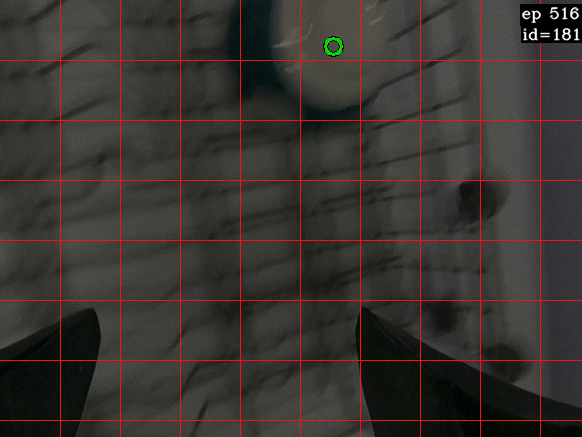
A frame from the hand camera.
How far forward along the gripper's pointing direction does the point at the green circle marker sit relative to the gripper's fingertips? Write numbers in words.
nineteen centimetres

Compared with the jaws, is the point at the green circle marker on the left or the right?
right

